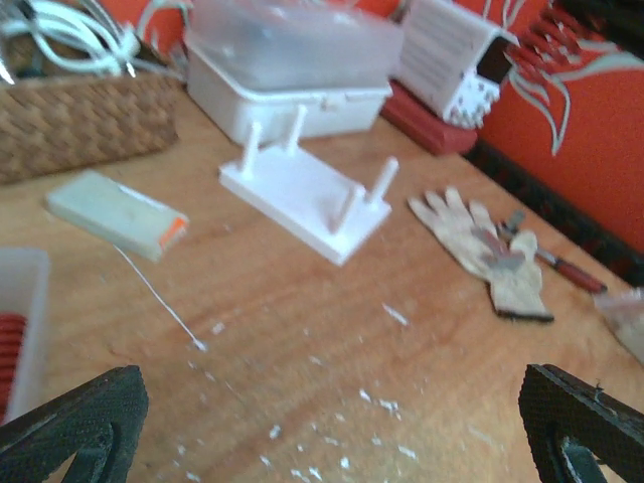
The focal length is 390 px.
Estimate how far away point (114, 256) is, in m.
0.306
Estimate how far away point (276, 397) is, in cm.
26.8
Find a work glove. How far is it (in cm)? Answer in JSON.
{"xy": [466, 231], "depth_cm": 48.9}
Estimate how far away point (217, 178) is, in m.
0.417
